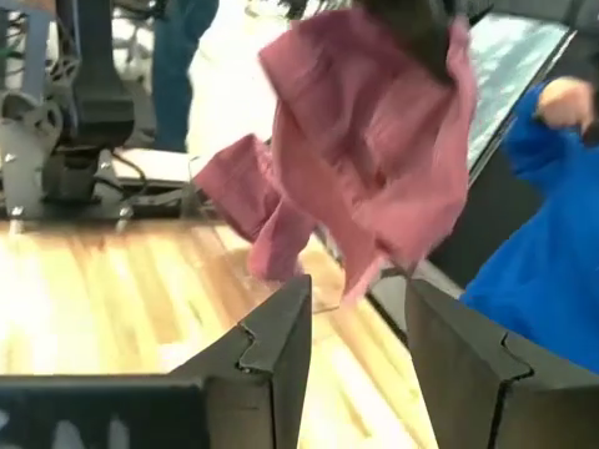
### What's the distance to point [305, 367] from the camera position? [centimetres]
9.3 centimetres.

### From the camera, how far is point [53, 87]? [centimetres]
43.1 centimetres.

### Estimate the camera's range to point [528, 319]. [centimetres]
66.5 centimetres.

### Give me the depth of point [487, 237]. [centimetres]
234.2 centimetres.

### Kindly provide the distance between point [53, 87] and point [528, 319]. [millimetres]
752 millimetres.

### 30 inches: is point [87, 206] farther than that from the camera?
No.

